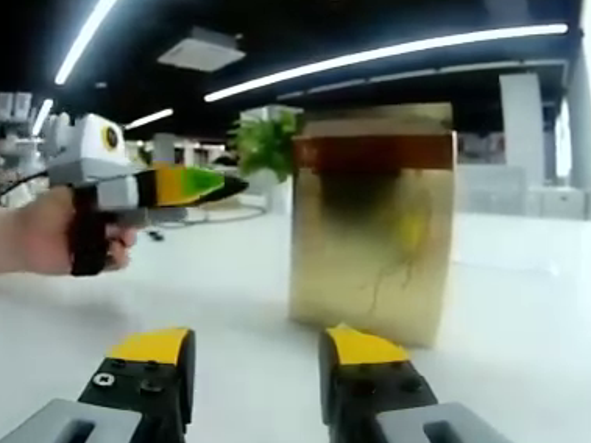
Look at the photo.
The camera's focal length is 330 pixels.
Depth reading at the green plant at pixel x=265, y=138? No need to be exact. Write numbers in words.
Nine hundred thirty-four millimetres

Along the viewing direction, how far away is the spot at pixel x=421, y=315? No need to be exact. Write numbers in words.
Two hundred thirty-five millimetres

ok so the mask box at pixel x=373, y=222 and the spot at pixel x=17, y=412, which one is further away from the camera in this shot
The mask box at pixel x=373, y=222

How far does the camera sit from the spot at pixel x=259, y=69? No need to be exact. Write numbers in words.
Four thousand six hundred twenty-nine millimetres

Less than 1400 millimetres between the lens and the spot at pixel x=468, y=24? Reply YES or NO.
NO

